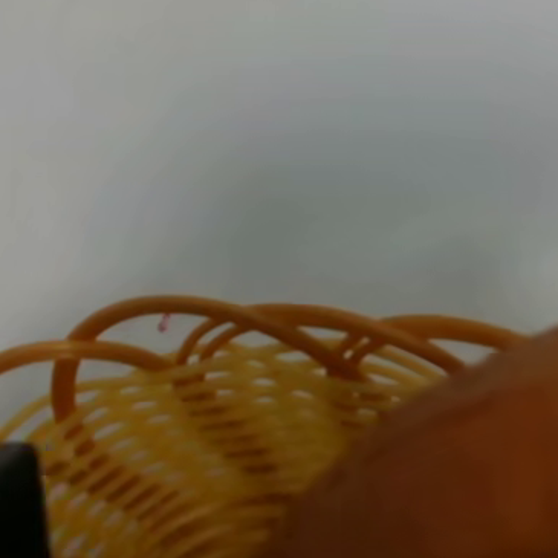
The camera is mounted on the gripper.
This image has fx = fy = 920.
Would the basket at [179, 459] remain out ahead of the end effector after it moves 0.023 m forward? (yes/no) Yes
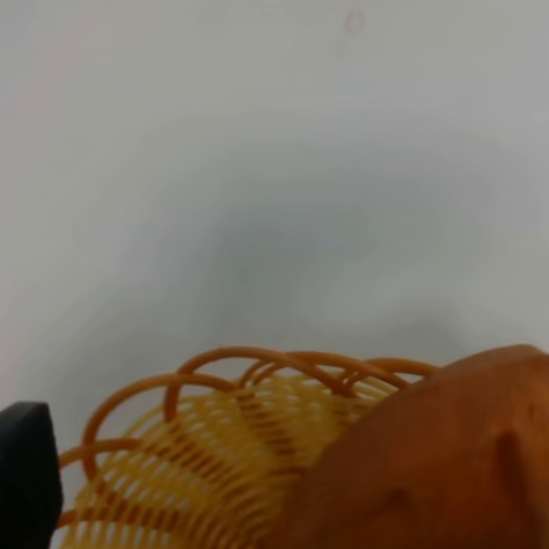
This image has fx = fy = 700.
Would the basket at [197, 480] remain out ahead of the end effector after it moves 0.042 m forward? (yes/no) Yes
